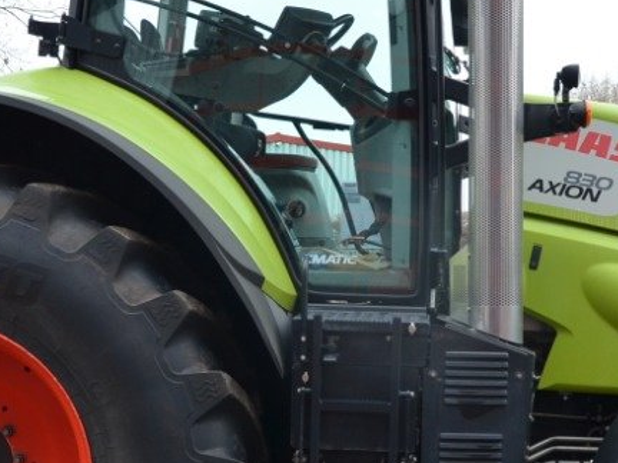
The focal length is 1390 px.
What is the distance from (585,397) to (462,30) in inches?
45.2

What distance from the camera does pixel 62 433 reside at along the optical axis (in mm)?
3361

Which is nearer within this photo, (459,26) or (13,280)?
(13,280)

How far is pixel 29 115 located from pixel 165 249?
46cm

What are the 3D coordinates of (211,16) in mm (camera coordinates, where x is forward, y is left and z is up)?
(3729, 258, 568)

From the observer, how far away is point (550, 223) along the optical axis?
4.15 meters

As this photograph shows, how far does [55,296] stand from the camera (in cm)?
322

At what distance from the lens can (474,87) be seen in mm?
3394

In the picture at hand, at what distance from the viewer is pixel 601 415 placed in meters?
4.10

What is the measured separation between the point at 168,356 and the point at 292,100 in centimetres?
86

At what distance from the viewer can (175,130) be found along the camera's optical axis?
361cm

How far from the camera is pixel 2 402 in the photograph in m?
3.42

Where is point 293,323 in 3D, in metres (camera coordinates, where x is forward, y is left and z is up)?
(3.43, 0.04, -0.23)

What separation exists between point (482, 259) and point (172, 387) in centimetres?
83

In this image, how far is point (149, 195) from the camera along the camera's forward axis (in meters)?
3.50

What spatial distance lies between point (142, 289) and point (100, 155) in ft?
1.39

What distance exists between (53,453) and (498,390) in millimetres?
1093

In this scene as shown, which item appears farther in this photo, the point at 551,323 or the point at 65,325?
the point at 551,323

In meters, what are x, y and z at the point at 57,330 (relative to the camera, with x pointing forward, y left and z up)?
(3.22, 0.58, -0.23)

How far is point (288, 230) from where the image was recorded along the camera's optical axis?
11.9ft

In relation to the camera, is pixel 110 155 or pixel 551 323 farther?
pixel 551 323
